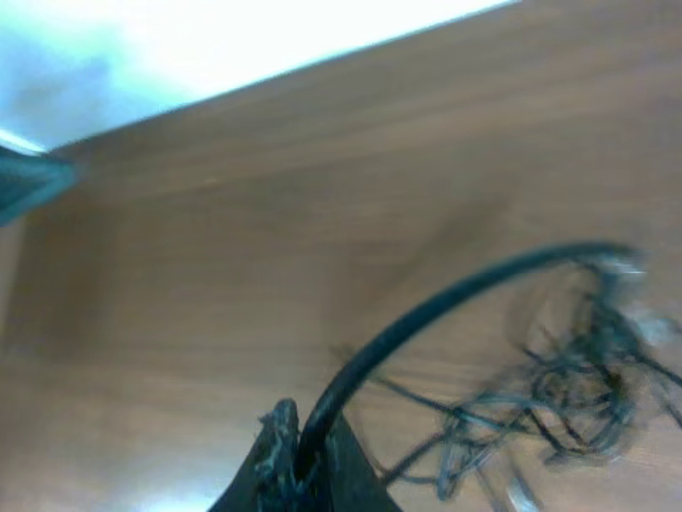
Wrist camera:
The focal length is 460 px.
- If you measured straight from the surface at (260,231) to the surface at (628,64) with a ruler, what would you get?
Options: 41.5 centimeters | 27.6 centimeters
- 41.5 centimeters
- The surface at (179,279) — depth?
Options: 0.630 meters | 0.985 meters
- 0.630 meters
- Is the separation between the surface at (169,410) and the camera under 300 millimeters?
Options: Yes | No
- No
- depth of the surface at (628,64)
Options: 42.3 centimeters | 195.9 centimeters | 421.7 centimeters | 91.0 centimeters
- 42.3 centimeters
